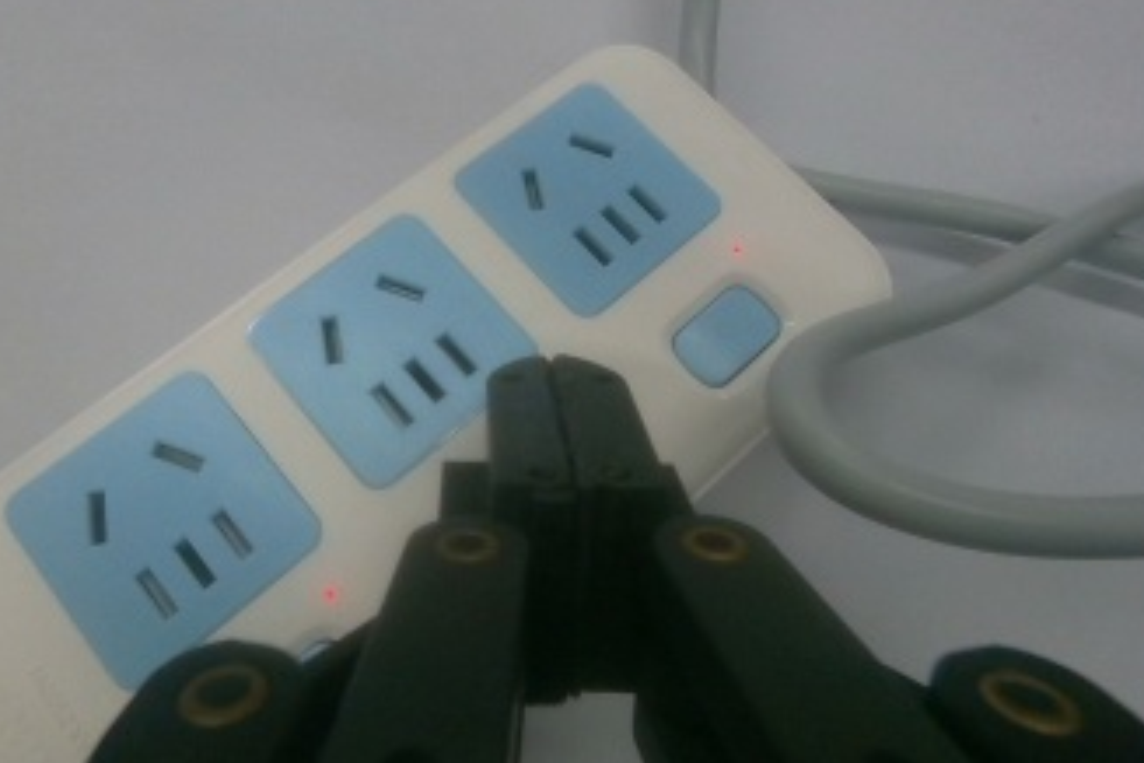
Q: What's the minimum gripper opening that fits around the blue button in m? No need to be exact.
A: 0.01 m
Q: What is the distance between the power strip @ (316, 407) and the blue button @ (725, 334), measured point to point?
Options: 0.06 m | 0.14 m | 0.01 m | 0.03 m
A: 0.06 m
